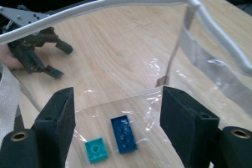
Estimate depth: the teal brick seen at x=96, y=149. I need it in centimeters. approximately 30.2 centimeters
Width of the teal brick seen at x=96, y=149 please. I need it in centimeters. approximately 3.4 centimeters
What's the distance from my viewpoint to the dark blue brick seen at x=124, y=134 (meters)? approximately 0.317 meters
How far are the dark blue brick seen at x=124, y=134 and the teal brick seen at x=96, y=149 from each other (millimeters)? approximately 55 millimeters
